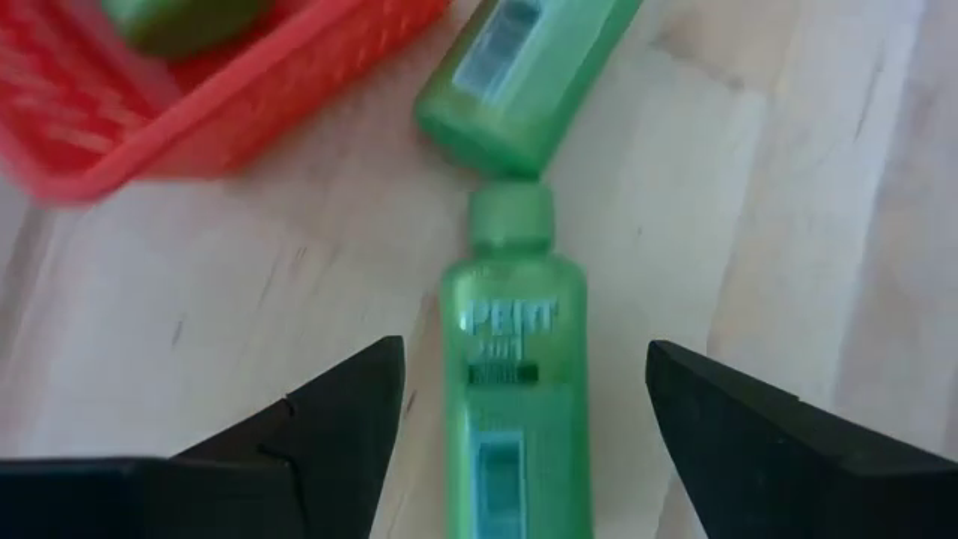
remaining TCP advance to the green bottle at pixel [514, 291]? Answer in centimetres. Roughly is fine. Return JSON. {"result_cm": 2}
sideways and vertical correction to aim the gripper at the green bottle at pixel [514, 291]? Answer in centimetres. Roughly is fine. Return JSON. Use signs: + is left and down. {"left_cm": 0, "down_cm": -1}
